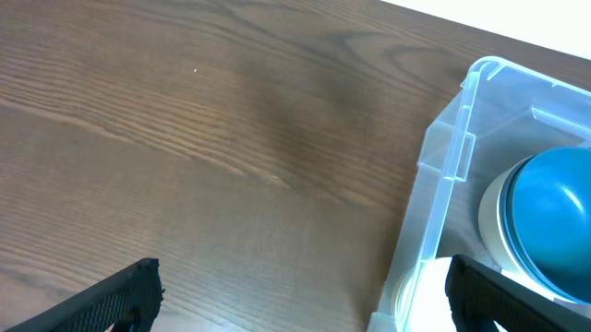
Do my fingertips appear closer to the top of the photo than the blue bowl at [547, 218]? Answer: No.
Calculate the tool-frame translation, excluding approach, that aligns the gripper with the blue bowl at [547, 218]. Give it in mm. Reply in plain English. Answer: Aligning the claw with the blue bowl at [547, 218] in the gripper's own frame takes 317 millimeters right and 152 millimeters down.
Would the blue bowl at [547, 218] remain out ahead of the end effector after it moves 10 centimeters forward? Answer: Yes.
